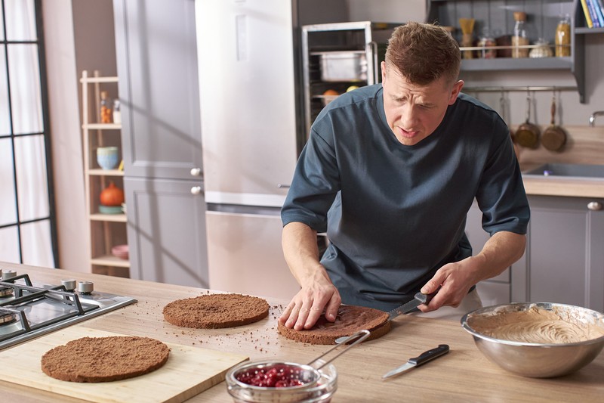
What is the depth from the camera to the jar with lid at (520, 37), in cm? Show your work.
Edge pixels: (519, 11), (520, 57)
Actual size across the view: about 23.5 cm
Size in pixels = sqrt((520 - 519)^2 + (57 - 11)^2) = 46 px
Focal length: about 750 px
Distance from the camera = focal length * actual size / size in pixels = 750 * 23.5 / 46 = 383.2 cm
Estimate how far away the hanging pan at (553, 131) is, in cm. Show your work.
Edge pixels: (555, 98), (541, 144)
Actual size across the view: about 25.3 cm
Size in pixels = sqrt((555 - 541)^2 + (144 - 98)^2) = 48 px
Distance from the camera = focal length * actual size / size in pixels = 750 * 25.3 / 48 = 395.3 cm
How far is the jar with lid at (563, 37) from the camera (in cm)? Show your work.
Edge pixels: (563, 17), (563, 57)
Actual size across the view: about 19.3 cm
Size in pixels = 57 - 17 = 40 px
Distance from the camera = focal length * actual size / size in pixels = 750 * 19.3 / 40 = 361.9 cm
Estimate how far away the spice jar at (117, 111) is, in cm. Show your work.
Edge pixels: (116, 99), (117, 124)
Actual size across the view: about 15.5 cm
Size in pixels = sqrt((117 - 116)^2 + (124 - 99)^2) = 25 px
Distance from the camera = focal length * actual size / size in pixels = 750 * 15.5 / 25 = 465.0 cm
